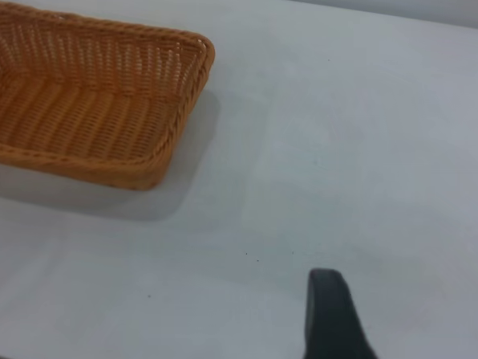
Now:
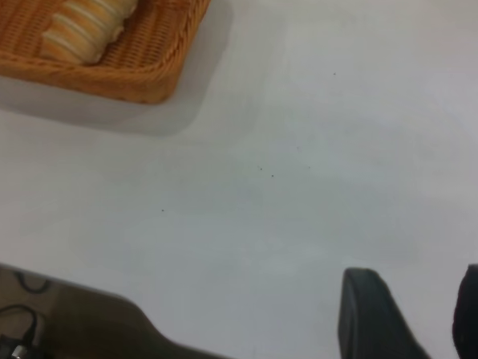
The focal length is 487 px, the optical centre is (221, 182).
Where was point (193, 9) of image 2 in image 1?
[182, 105]
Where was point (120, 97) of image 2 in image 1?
[111, 184]
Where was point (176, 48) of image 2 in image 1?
[166, 141]
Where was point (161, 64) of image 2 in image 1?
[151, 156]
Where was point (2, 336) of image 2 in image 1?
out of view
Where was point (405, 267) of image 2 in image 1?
[390, 357]
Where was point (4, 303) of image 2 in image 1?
out of view
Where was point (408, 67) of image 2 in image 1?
[384, 157]
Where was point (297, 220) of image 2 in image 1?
[283, 307]
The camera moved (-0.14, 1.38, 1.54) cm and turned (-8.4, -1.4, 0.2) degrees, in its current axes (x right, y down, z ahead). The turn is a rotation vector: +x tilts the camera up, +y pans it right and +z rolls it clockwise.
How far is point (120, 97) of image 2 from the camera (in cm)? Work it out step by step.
Match in image 1: (111, 184)
Lens distortion: small
With the camera's turn undone = (111, 184) rotated by (8.4, 1.4, -0.2) degrees = (122, 113)
Shift in y = 113 - 97 = 16 px
Pixels from centre = 113 - 182 = -69 px
Depth = (focal length * move down - pixels from centre * move ahead) / shift = (487 * 1.38 - (-69) * 1.54) / 16 = (672.06 - (-106.26)) / 16 = 778.32 / 16 = 48.6 cm
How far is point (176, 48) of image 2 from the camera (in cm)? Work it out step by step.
Match in image 1: (166, 141)
Lens distortion: small
With the camera's turn undone = (166, 141) rotated by (8.4, 1.4, -0.2) degrees = (177, 68)
Shift in y = 68 - 48 = 20 px
Pixels from centre = 68 - 182 = -114 px
Depth = (focal length * move down - pixels from centre * move ahead) / shift = (487 * 1.38 - (-114) * 1.54) / 20 = (672.06 - (-175.56)) / 20 = 847.62 / 20 = 42.4 cm
